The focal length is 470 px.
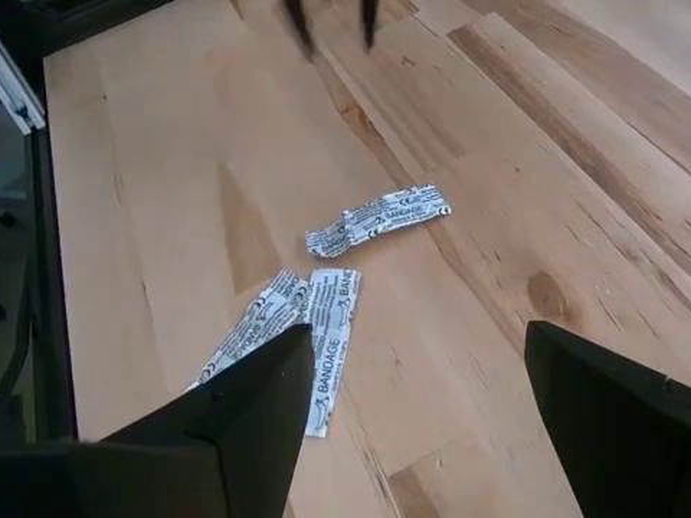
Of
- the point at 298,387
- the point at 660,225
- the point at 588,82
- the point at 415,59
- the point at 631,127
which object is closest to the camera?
the point at 298,387

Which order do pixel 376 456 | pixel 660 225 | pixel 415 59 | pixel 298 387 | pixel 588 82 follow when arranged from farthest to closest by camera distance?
1. pixel 415 59
2. pixel 588 82
3. pixel 660 225
4. pixel 376 456
5. pixel 298 387

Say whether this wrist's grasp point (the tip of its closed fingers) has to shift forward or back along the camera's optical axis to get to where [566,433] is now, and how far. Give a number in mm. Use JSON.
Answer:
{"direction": "back", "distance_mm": 24}

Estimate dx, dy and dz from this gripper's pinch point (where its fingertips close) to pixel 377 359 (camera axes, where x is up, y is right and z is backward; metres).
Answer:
(-0.032, -0.003, -0.128)

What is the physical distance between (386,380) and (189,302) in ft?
0.421

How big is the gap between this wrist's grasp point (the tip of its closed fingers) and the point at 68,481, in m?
0.082

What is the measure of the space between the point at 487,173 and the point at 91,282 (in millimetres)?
258

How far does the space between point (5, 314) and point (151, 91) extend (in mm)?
1300

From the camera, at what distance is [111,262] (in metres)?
0.314

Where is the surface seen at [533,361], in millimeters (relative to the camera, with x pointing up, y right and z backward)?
(-22, 41, -98)

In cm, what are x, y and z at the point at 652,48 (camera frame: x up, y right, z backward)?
(14.3, 20.8, -29.7)

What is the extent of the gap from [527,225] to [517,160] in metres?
0.048

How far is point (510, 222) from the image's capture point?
25.7cm

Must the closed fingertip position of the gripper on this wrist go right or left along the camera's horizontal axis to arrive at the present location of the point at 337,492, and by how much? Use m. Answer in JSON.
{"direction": "left", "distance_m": 0.023}

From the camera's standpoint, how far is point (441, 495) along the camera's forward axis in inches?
7.77

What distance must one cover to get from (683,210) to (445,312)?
140mm

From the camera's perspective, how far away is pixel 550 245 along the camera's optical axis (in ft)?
0.799

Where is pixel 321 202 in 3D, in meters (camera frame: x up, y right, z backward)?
(0.036, -0.014, -0.297)

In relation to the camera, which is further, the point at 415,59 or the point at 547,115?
the point at 415,59

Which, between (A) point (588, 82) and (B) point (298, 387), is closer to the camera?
(B) point (298, 387)

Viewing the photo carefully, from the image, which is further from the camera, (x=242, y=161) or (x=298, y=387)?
(x=242, y=161)

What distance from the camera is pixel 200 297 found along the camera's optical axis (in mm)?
282

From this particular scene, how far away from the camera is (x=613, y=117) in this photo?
275 millimetres

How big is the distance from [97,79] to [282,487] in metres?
0.455

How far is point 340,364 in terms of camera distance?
0.784 feet

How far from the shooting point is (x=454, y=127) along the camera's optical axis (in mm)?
303

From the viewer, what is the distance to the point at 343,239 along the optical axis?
0.272 meters
